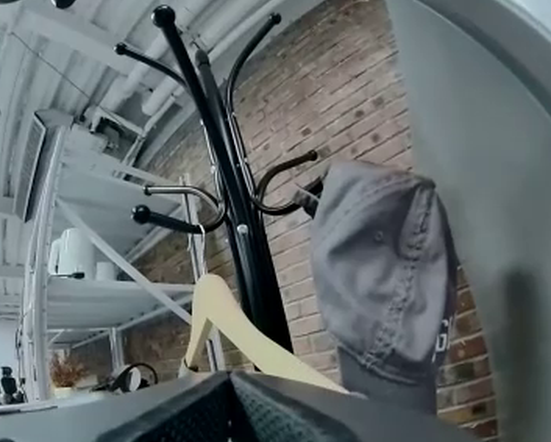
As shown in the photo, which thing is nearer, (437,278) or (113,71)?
(437,278)

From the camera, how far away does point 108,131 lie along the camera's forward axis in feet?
4.358

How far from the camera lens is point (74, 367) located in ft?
2.245

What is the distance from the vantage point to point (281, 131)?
97.6 cm

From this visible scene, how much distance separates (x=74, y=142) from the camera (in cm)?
120.3

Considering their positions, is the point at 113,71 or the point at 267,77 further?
the point at 113,71

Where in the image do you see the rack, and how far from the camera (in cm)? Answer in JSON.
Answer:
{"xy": [227, 175], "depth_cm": 30.4}

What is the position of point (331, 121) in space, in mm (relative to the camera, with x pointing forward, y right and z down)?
(862, 209, -364)

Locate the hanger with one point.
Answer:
[222, 324]

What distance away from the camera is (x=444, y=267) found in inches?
6.40

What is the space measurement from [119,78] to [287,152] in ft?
3.904

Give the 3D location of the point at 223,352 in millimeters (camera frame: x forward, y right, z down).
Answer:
(848, -196, 531)

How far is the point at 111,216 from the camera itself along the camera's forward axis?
98.5cm

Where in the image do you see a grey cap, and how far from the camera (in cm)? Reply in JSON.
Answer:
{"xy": [383, 269], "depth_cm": 17.5}

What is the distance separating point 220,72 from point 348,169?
142.9 centimetres

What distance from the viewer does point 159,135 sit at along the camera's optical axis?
1497 millimetres

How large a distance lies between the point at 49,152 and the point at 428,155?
2081mm

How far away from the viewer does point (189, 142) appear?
4.430ft

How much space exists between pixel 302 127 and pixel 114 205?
876 mm
